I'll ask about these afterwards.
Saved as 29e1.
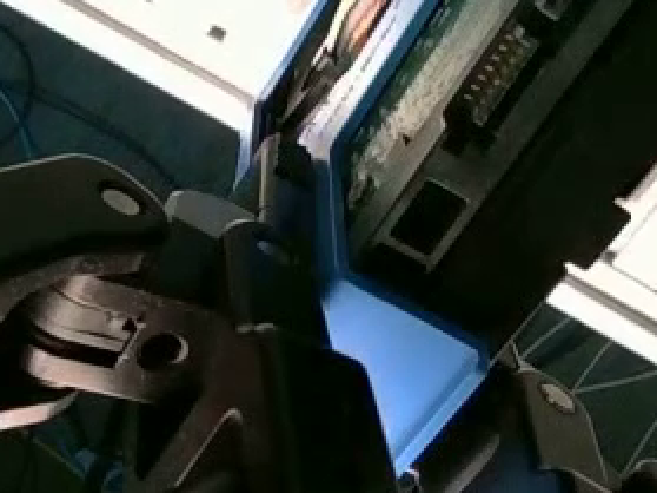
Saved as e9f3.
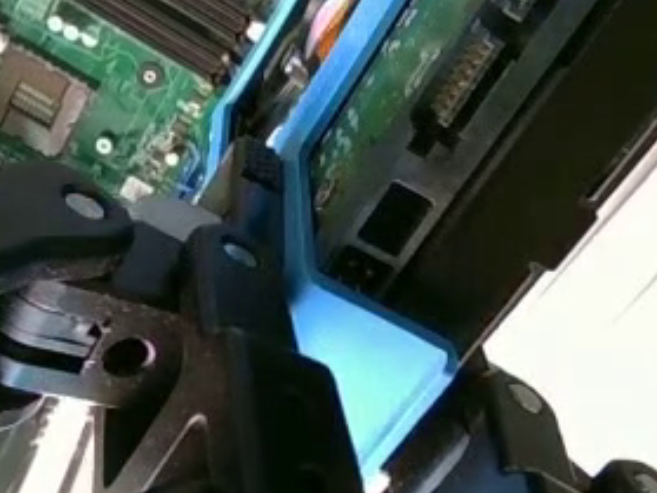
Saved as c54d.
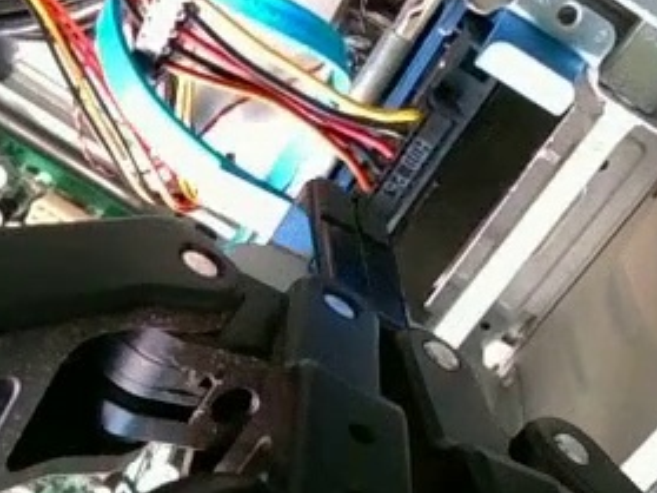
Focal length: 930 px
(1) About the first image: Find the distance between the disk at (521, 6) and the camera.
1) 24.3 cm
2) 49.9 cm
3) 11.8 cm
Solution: 3)
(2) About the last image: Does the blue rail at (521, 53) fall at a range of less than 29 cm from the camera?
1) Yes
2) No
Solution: 1)
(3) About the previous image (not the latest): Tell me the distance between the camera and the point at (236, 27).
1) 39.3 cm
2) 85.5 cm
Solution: 1)
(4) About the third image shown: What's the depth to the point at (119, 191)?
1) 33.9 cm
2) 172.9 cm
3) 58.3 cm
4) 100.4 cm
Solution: 1)
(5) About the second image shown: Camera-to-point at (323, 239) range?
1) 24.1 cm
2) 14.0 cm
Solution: 2)
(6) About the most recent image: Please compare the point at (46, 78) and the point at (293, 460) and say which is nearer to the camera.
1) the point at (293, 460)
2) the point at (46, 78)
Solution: 1)
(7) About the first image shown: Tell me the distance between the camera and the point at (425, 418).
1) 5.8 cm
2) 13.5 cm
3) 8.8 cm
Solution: 2)
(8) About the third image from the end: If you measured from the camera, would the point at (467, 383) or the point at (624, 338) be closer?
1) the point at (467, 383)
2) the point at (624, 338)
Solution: 1)
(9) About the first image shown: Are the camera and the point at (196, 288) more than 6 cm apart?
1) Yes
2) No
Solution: 1)
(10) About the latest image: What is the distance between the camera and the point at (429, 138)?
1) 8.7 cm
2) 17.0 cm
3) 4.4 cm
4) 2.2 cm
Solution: 2)
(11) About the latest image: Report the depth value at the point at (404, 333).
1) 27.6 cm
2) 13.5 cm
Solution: 2)
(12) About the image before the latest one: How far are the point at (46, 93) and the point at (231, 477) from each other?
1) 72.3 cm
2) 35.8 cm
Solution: 2)
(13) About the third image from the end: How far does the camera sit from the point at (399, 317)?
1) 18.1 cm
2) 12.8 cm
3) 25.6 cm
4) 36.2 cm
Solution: 2)
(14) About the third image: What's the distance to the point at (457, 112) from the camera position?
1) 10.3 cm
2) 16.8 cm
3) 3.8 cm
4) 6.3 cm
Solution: 2)
